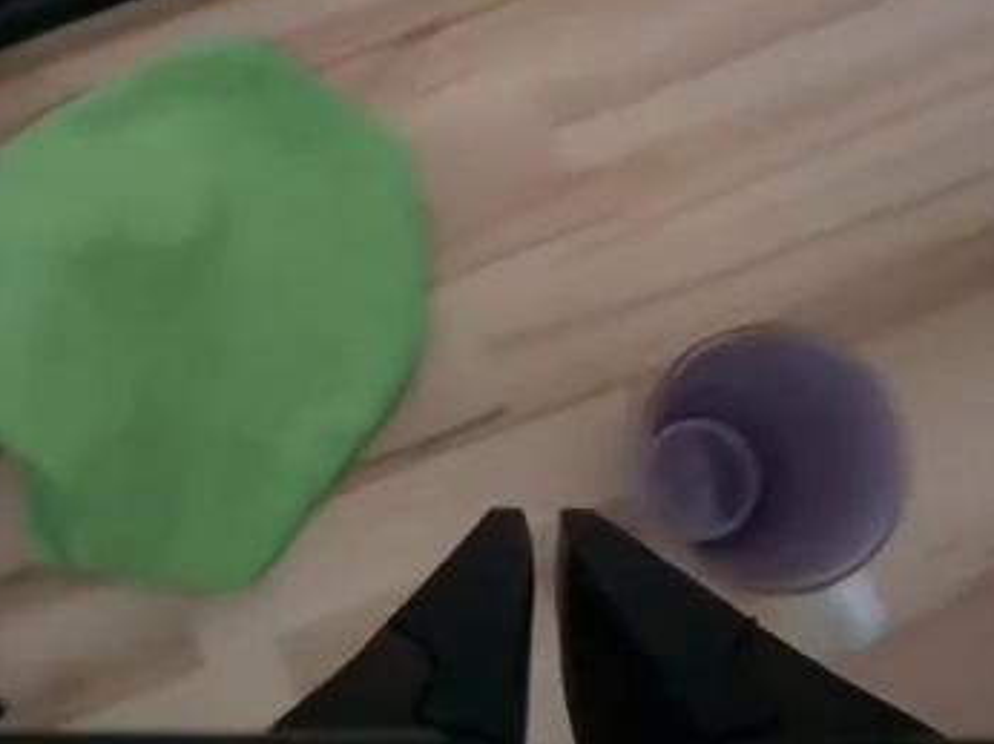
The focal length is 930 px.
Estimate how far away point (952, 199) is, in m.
0.420
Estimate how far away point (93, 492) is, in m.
0.336
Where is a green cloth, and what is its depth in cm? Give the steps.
Position in the image: (133, 308)
Edges: (24, 132), (284, 546)
Span in the image = √((284 − 24)² + (546 − 132)²) = 489 px
Actual span ≈ 21.0 cm
Distance = focal length × actual span ÷ span in the image = 930 × 21.0 ÷ 489 = 39.9 cm
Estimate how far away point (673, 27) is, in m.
0.432
